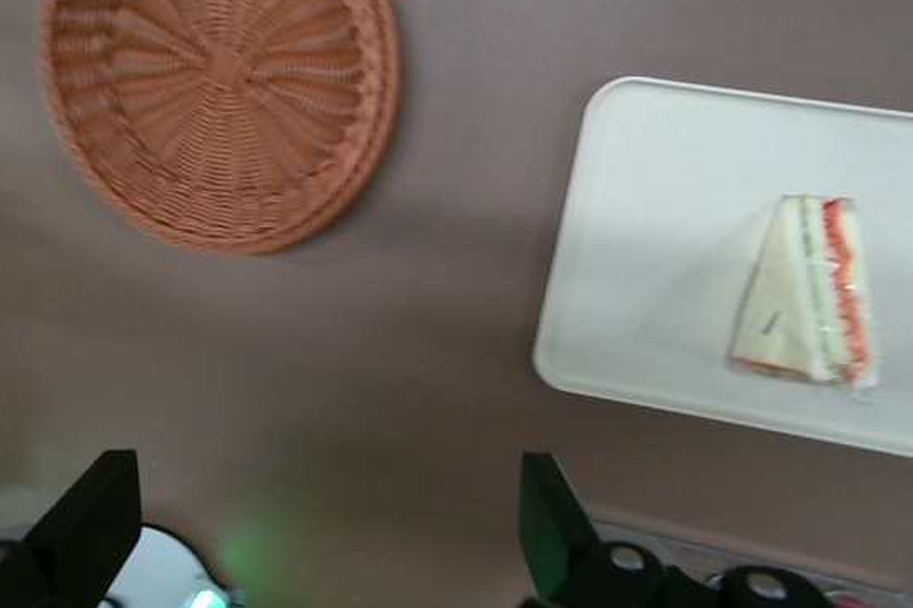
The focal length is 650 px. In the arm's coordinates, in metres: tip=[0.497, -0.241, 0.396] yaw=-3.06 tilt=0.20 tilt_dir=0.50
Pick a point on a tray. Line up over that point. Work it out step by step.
Tray: at (685, 167)
Going straight down, the gripper lands at: (453, 199)
Error right in the picture ~ 0.180 m
Error up in the picture ~ 0.028 m
Picture right, in the arm's axes = (cos(yaw), sin(yaw)) = (cos(-3.06), sin(-3.06)) = (-0.997, -0.082)
Picture up, in the arm's axes = (-sin(yaw), cos(yaw)) = (0.082, -0.997)
Move = error right * picture right + error up * picture up = 0.180 * (-0.997, -0.082) + 0.028 * (0.082, -0.997) = (-0.177, -0.043) m
Goal = tip + move = (0.497, -0.241) + (-0.177, -0.043) = (0.320, -0.284) m
Distance to move = sqrt((-0.177)**2 + (-0.043)**2) = 0.182 m
Lined up before the move (within 0.02 m)? 0.182 >= 0.02, so no
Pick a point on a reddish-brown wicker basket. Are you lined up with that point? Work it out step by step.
Reddish-brown wicker basket: at (221, 35)
Going straight down, the gripper lands at: (453, 199)
Error right in the picture ~ -0.190 m
Error up in the picture ~ 0.133 m
Picture right, in the arm's axes = (cos(yaw), sin(yaw)) = (cos(-3.06), sin(-3.06)) = (-0.997, -0.082)
Picture up, in the arm's axes = (-sin(yaw), cos(yaw)) = (0.082, -0.997)
Move = error right * picture right + error up * picture up = -0.190 * (-0.997, -0.082) + 0.133 * (0.082, -0.997) = (0.200, -0.117) m
Goal = tip + move = (0.497, -0.241) + (0.200, -0.117) = (0.697, -0.358) m
Distance to move = sqrt(0.200**2 + (-0.117)**2) = 0.232 m
Lined up (within 0.02 m)? 0.232 >= 0.02, so no
